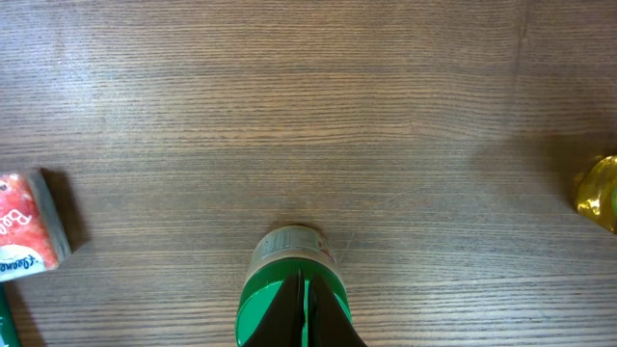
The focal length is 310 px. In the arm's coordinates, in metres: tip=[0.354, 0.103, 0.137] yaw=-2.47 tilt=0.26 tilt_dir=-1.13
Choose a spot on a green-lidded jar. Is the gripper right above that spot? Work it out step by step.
Green-lidded jar: at (292, 251)
Going straight down, the gripper lands at: (294, 183)
Error right in the picture ≈ -0.003 m
Error up in the picture ≈ -0.032 m
Picture right, in the arm's axes = (cos(yaw), sin(yaw)) = (cos(-2.47), sin(-2.47)) = (-0.783, -0.622)
Picture up, in the arm's axes = (-sin(yaw), cos(yaw)) = (0.622, -0.783)
Move = error right · picture right + error up · picture up = -0.003 · (-0.783, -0.622) + (-0.032) · (0.622, -0.783) = (-0.018, 0.027) m
Target = tip + move = (0.354, 0.103) + (-0.018, 0.027) = (0.336, 0.130) m
Distance to move = √((-0.018)² + 0.027²) = 0.032 m
Lined up (within 0.02 m)? 0.032 ≥ 0.02, so no
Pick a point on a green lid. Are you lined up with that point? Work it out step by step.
Green lid: at (262, 285)
Going straight down, the gripper lands at: (294, 183)
Error right in the picture ≈ -0.019 m
Error up in the picture ≈ -0.040 m
Picture right, in the arm's axes = (cos(yaw), sin(yaw)) = (cos(-2.47), sin(-2.47)) = (-0.783, -0.622)
Picture up, in the arm's axes = (-sin(yaw), cos(yaw)) = (0.622, -0.783)
Move = error right · picture right + error up · picture up = -0.019 · (-0.783, -0.622) + (-0.040) · (0.622, -0.783) = (-0.010, 0.043) m
Target = tip + move = (0.354, 0.103) + (-0.010, 0.043) = (0.344, 0.146) m
Distance to move = √((-0.010)² + 0.043²) = 0.044 m
Lined up (within 0.02 m)? 0.044 ≥ 0.02, so no
